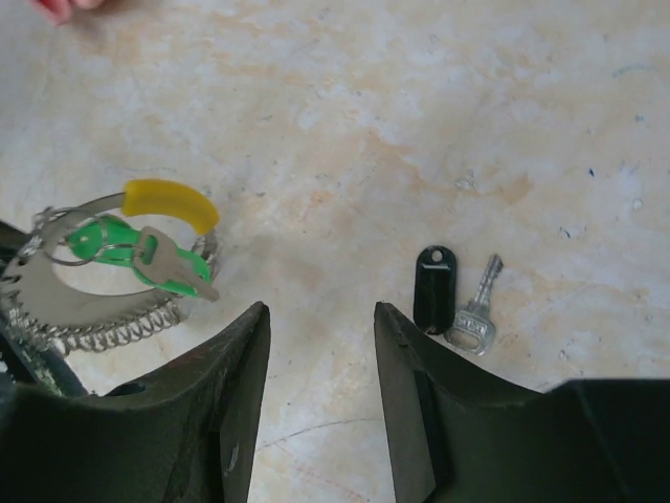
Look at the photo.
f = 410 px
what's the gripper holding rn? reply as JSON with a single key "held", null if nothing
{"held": null}
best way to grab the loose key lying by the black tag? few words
pinch its sides, close gently
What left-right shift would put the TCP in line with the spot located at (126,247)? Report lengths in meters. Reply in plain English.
0.085 metres to the left, more or less.
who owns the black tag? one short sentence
Can't tell who owns it from the photo.
